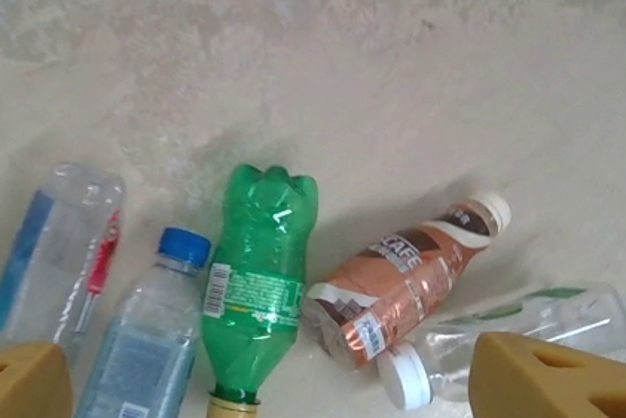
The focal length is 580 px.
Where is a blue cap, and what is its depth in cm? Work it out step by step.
Position in the image: (185, 246)
Edge pixels: (161, 237), (207, 254)
Span in the image = √((207 − 161)² + (254 − 237)²) = 49 px
Actual span ≈ 3.1 cm
Distance = focal length × actual span ÷ span in the image = 580 × 3.1 ÷ 49 = 36.7 cm
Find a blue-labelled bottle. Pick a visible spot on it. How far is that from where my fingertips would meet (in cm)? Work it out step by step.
Where the fingertips would meet: pixel (265, 361), depth ≈ 9.4 cm
Blue-labelled bottle: pixel (52, 278), depth ≈ 33.6 cm
Ahead = object depth − fingertip depth = 33.6 − 9.4 = 24.2 cm
Right of the fingertips ≈ -12.1 cm
Down from the fingertips ≈ 4.1 cm
Total distance = √(ahead² + right² + down²) = √(24.2² + (-12.1)² + 4.1²) = 27.4 cm
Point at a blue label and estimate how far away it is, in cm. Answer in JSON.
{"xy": [36, 216], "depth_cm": 34.5}
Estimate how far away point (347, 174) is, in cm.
42.9
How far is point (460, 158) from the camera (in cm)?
44.7
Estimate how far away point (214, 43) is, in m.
0.43
